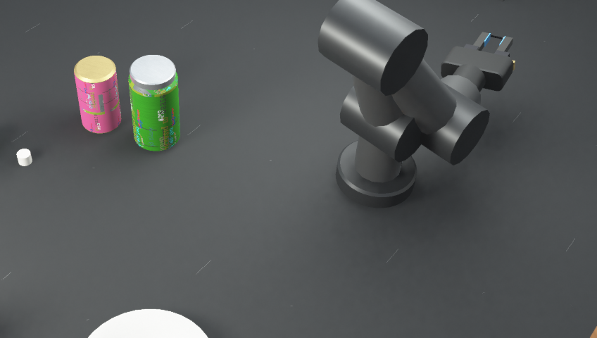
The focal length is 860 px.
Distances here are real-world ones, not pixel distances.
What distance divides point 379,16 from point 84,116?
1.882ft

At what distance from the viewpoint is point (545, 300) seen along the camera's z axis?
1295 mm

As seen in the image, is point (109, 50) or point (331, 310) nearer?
point (331, 310)

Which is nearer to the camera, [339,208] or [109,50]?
[339,208]

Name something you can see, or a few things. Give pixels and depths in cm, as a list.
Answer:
- cap (24,157): 138.9 cm
- jar (154,102): 135.5 cm
- can (98,94): 139.2 cm

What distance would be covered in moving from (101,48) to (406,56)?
0.707m

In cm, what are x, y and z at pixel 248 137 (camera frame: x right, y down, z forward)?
(-8.6, -5.4, 148.1)

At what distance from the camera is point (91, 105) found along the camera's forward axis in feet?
4.625

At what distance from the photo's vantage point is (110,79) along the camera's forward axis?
1.387 meters

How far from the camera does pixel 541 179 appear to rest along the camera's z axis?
4.804 ft

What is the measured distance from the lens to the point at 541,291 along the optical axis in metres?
1.305

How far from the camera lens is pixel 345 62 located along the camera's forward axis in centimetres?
113.7

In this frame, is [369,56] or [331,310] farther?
[331,310]

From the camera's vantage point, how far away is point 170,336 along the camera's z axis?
1198mm

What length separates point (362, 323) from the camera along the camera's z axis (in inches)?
48.99

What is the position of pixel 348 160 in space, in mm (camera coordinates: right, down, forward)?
(81, -13, 1412)

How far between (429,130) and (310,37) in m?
0.459

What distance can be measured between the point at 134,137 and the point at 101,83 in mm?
115
